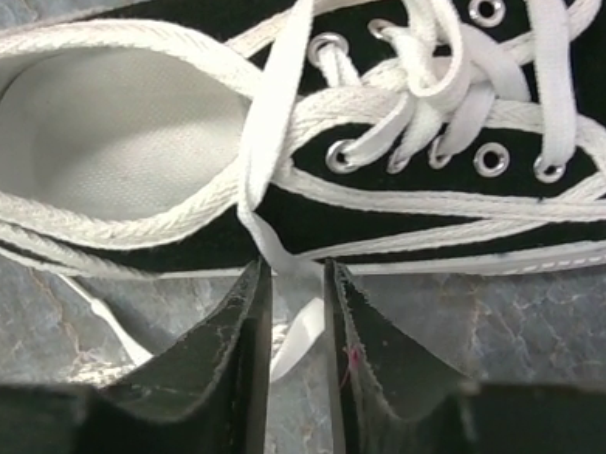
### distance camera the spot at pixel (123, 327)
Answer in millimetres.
Roughly 215 mm.

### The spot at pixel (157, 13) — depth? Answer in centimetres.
The camera is 13.8 cm from the spot at pixel (157, 13).

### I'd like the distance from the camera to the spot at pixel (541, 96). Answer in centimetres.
The camera is 14.5 cm from the spot at pixel (541, 96).

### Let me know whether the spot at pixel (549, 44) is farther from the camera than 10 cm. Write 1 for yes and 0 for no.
1

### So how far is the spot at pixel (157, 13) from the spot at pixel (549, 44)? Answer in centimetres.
Estimated: 9.4 cm.

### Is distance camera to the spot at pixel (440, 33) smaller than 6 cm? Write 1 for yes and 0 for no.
0

